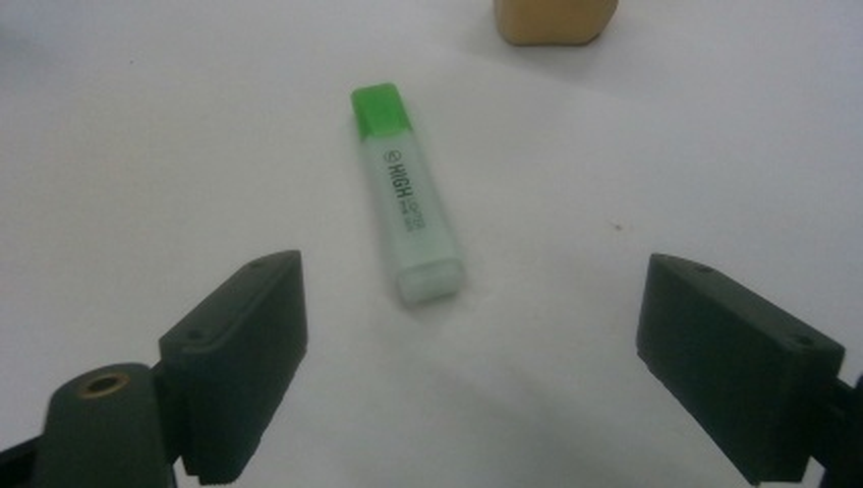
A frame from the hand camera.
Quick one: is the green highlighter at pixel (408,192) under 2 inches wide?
Yes.
